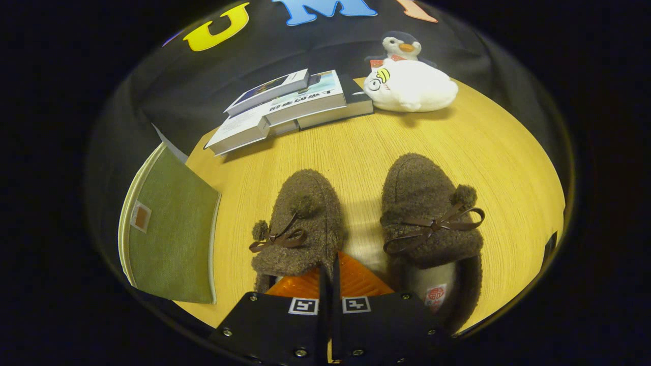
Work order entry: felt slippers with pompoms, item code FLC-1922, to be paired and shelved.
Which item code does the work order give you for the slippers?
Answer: The item code for the slippers is FLC-1922.
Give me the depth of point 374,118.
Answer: 28.6 centimeters
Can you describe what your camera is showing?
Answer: A fisheye view of a wooden tabletop with a pair of brown shoes in front of my gripper, some stacked books and plush toys behind them, and a green item standing on the left.
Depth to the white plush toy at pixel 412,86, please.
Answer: 20.8 centimeters
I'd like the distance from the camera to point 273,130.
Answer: 32.0 centimeters
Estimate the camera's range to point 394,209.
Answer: 12.4 centimeters
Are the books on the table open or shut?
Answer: The stacked books are shut.
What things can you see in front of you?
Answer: Brown shoes, books, plush toys, a green book-like item, colourful letters, a wooden table
